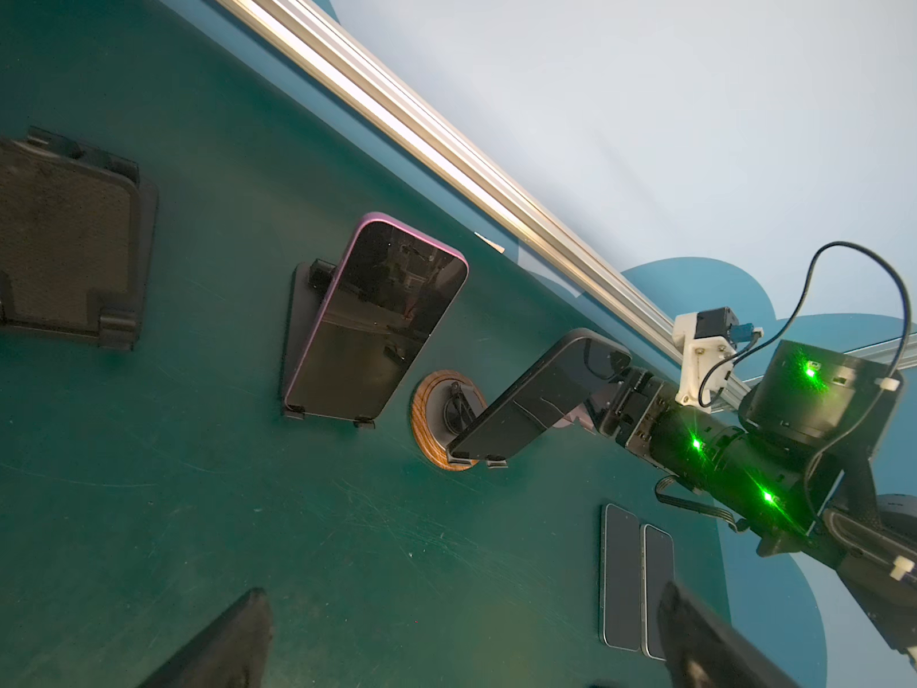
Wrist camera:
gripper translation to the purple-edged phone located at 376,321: 52mm to the left, then 12mm up, then 167mm forward.
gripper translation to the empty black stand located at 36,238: 196mm to the left, then 64mm up, then 129mm forward.
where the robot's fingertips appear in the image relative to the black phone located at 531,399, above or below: Below.
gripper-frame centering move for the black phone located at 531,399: 50mm to the right, then 47mm down.
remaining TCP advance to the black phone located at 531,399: 181mm.
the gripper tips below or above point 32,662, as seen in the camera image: Above.
